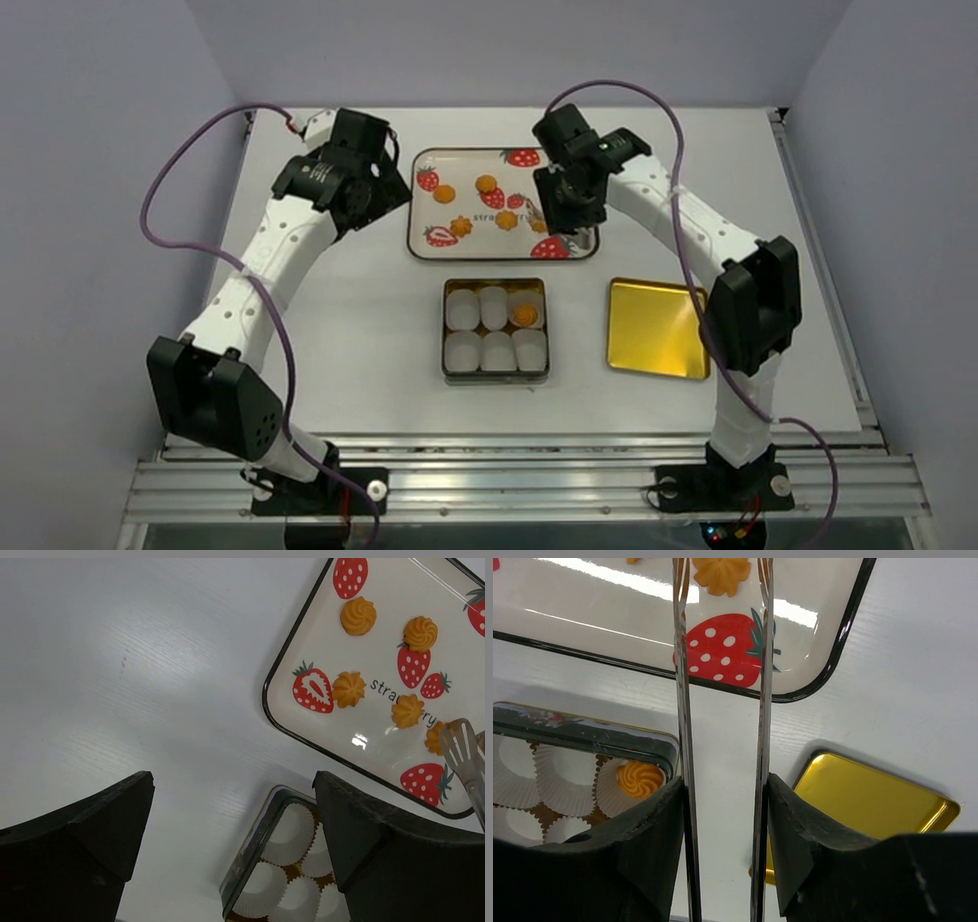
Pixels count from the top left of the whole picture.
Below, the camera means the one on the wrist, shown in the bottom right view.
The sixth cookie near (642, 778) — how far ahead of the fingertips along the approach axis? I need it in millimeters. approximately 71 mm
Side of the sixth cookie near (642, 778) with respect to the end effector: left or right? left
